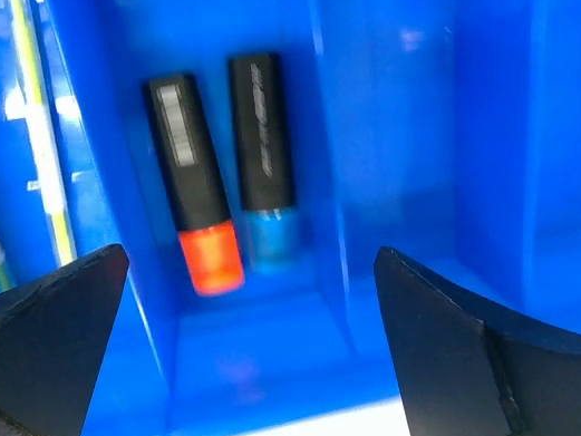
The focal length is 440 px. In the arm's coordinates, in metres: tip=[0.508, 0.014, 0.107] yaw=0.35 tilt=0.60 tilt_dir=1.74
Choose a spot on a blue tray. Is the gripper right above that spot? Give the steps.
Blue tray: at (447, 58)
Spot straight below the gripper: (236, 199)
Offset right in the picture ≈ 0.107 m
Offset up in the picture ≈ 0.068 m
Picture right, in the arm's axes = (cos(yaw), sin(yaw)) = (cos(0.35), sin(0.35)) = (0.939, 0.343)
Picture up, in the arm's axes = (-sin(yaw), cos(yaw)) = (-0.343, 0.939)
Move = offset right * picture right + offset up * picture up = 0.107 * (0.939, 0.343) + 0.068 * (-0.343, 0.939) = (0.077, 0.101) m
Target = tip + move = (0.508, 0.014) + (0.077, 0.101) = (0.585, 0.115) m
Distance to move = sqrt(0.077^2 + 0.101^2) = 0.127 m
Lined up (within 0.02 m)? 0.127 >= 0.02, so no
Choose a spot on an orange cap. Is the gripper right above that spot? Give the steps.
Orange cap: at (209, 248)
Spot straight below the gripper: (236, 199)
Offset right in the picture ≈ -0.013 m
Offset up in the picture ≈ -0.016 m
Picture right, in the arm's axes = (cos(yaw), sin(yaw)) = (cos(0.35), sin(0.35)) = (0.939, 0.343)
Picture up, in the arm's axes = (-sin(yaw), cos(yaw)) = (-0.343, 0.939)
Move = offset right * picture right + offset up * picture up = -0.013 * (0.939, 0.343) + (-0.016) * (-0.343, 0.939) = (-0.007, -0.019) m
Target = tip + move = (0.508, 0.014) + (-0.007, -0.019) = (0.501, -0.005) m
Distance to move = sqrt((-0.007)^2 + (-0.019)^2) = 0.02025 m
Lined up (within 0.02 m)? 0.02025 >= 0.02, so no
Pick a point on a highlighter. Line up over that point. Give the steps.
Highlighter: at (174, 110)
Spot straight below the gripper: (236, 199)
Offset right in the picture ≈ -0.027 m
Offset up in the picture ≈ 0.044 m
Picture right, in the arm's axes = (cos(yaw), sin(yaw)) = (cos(0.35), sin(0.35)) = (0.939, 0.343)
Picture up, in the arm's axes = (-sin(yaw), cos(yaw)) = (-0.343, 0.939)
Move = offset right * picture right + offset up * picture up = -0.027 * (0.939, 0.343) + 0.044 * (-0.343, 0.939) = (-0.040, 0.032) m
Target = tip + move = (0.508, 0.014) + (-0.040, 0.032) = (0.468, 0.046) m
Distance to move = sqrt((-0.040)^2 + 0.032^2) = 0.051 m
Lined up before the move (within 0.02 m)? 0.051 >= 0.02, so no
